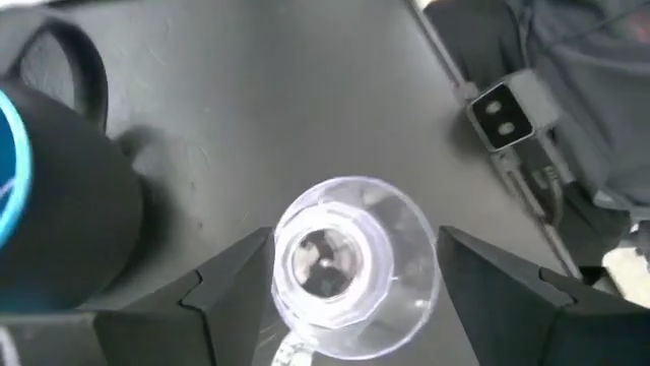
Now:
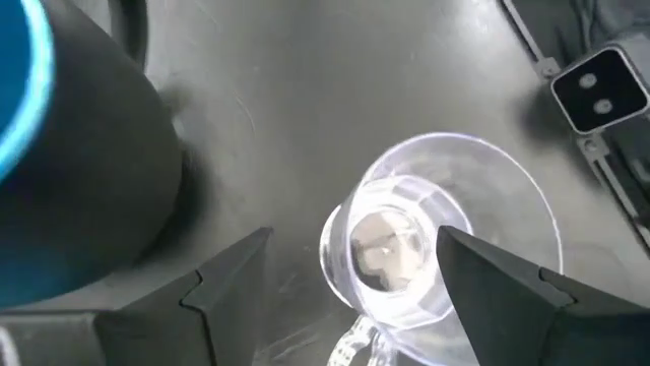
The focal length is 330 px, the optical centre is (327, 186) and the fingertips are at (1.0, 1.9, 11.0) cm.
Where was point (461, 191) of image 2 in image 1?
[382, 210]
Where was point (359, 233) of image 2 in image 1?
[300, 248]
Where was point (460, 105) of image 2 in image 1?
[395, 127]
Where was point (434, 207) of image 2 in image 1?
[363, 225]
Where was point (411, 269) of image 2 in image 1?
[348, 276]
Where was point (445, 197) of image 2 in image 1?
[368, 218]
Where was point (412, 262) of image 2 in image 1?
[349, 270]
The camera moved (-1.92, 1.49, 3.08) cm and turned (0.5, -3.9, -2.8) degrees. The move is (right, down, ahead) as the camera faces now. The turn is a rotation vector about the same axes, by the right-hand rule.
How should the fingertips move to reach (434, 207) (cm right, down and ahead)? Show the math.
Same point in image 1: (363, 225)
Lens distortion: small
With the camera's turn undone = (363, 225) rotated by (-0.5, 3.9, 2.8) degrees = (384, 231)
Shift in x = 384 − 434 = -50 px
Pixels from centre = 384 − 327 = 57 px
Depth = (focal length × move right − pixels from centre × move ahead) / shift = (330 × (-1.92) − 57 × 3.08) / (-50) = (-633.6 − 175.56) / (-50) = -809.16 / (-50) = 16.2 cm
Right of the camera = (x − centre x) × depth / focal length = (434 − 327) × 16.2 / 330 = 5.3 cm
Down from the camera = (y − centre y) × depth / focal length = (207 − 186) × 16.2 / 330 = 1.0 cm
From the fingertips = (right, down, depth) − fingertips = (5.3, 1.0, 16.2) − (1.0, 1.9, 11.0) = (4.3, -0.9, 5.2) cm
If I closed now, would that point be between the fingertips? no
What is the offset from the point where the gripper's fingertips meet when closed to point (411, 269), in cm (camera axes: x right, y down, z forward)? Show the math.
Same point in image 1: (348, 276)
Lens distortion: small
With the camera's turn undone = (348, 276) rotated by (-0.5, 3.9, 2.8) degrees = (366, 281)
Shift in x = 366 − 411 = -45 px
Pixels from centre = 366 − 327 = 39 px
Depth = (focal length × move right − pixels from centre × move ahead) / shift = (330 × (-1.92) − 39 × 3.08) / (-45) = (-633.6 − 120.12) / (-45) = -753.72 / (-45) = 16.7 cm
Right of the camera = (x − centre x) × depth / focal length = (411 − 327) × 16.7 / 330 = 4.3 cm
Down from the camera = (y − centre y) × depth / focal length = (269 − 186) × 16.7 / 330 = 4.2 cm
From the fingertips = (right, down, depth) − fingertips = (4.3, 4.2, 16.7) − (1.0, 1.9, 11.0) = (3.3, 2.3, 5.7) cm
If I closed now, would that point be between the fingertips? no
